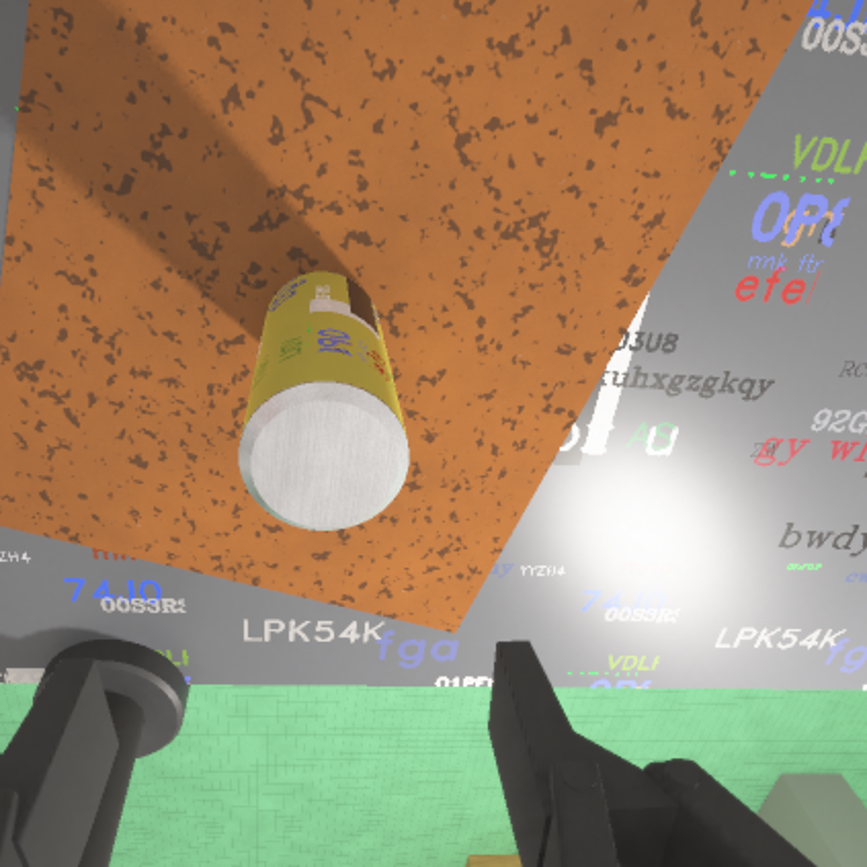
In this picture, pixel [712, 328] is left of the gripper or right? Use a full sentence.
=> The lateral correction needed for pixel [712, 328] is to the right.
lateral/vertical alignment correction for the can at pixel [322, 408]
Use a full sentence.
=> The lateral and vertical move bringing the gripper in line with the can at pixel [322, 408] is 0.1in to the right and 0.8in up.
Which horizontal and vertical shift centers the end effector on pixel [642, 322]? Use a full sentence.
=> For the TCP to aim directly at pixel [642, 322], the required in-plane correction is 6.1in to the right and 0.1in up.
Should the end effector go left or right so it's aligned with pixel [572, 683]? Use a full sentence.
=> Compared with the jaws, pixel [572, 683] is off to the right.
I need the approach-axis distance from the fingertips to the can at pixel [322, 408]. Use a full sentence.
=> Counting only the direction the gripper points, the can at pixel [322, 408] is ahead of the jaw tips by 3.6in.
